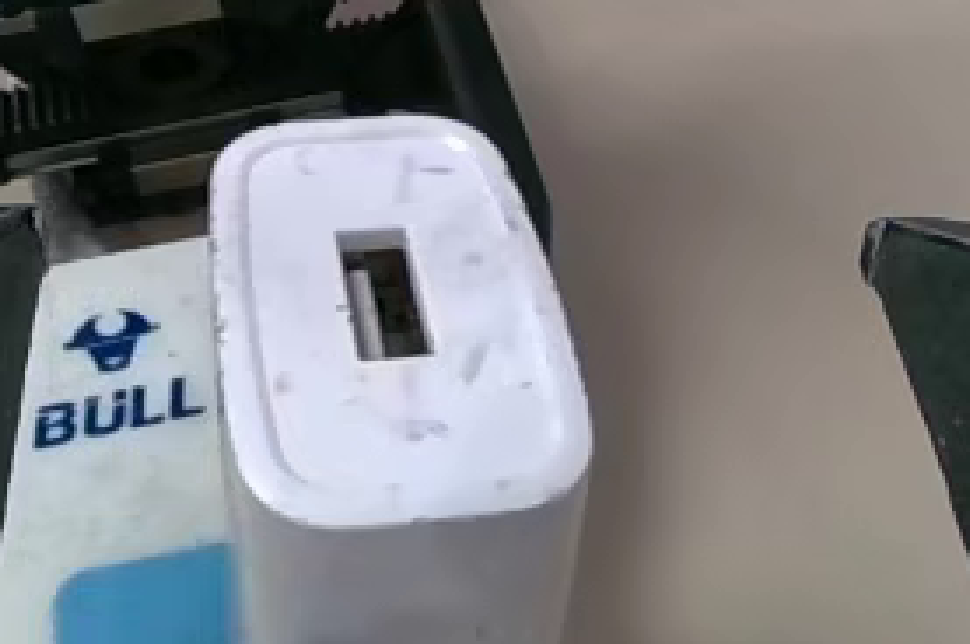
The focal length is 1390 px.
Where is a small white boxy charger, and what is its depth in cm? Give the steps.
Pixel: (407, 414)
Opposite edges: (233, 505), (582, 484)
Size in pixels = √((582 − 233)² + (505 − 484)²) = 350 px
Real size ≈ 2.7 cm
Depth = focal length × real size ÷ size in pixels = 1390 × 2.7 ÷ 350 = 10.7 cm
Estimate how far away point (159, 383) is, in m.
0.166
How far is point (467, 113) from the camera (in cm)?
18.8
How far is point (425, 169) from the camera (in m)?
0.129
